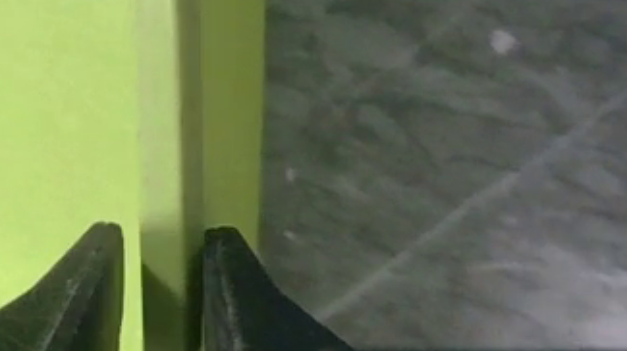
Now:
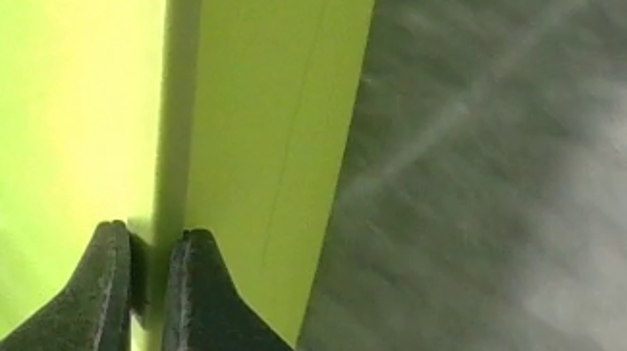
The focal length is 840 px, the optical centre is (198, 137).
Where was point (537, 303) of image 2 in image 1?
out of view
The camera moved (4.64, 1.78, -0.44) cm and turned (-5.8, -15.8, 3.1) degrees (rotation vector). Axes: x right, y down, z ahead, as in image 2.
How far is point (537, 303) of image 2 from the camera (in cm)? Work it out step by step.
Same point in image 1: out of view, so can't triangulate
Depth ≈ 21.0 cm
